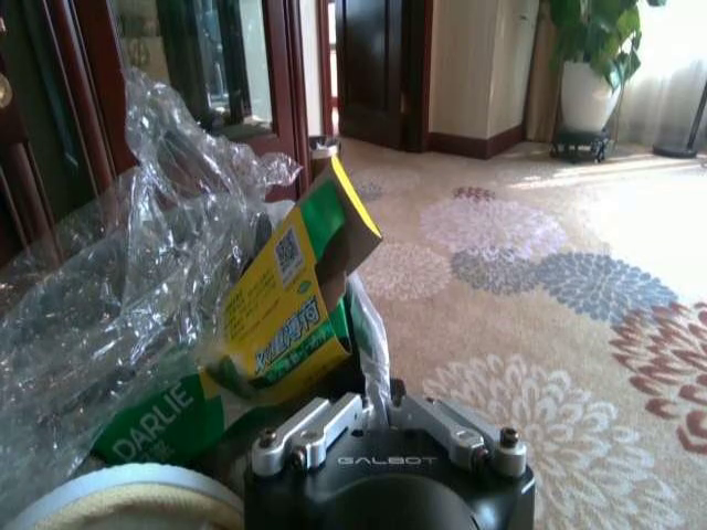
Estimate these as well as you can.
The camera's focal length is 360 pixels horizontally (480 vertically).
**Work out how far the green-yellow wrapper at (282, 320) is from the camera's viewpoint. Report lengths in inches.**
6.8

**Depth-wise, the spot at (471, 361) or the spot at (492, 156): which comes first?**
spot at (471, 361)

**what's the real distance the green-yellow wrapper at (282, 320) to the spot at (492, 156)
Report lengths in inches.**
93.9

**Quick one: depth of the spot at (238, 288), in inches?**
7.4

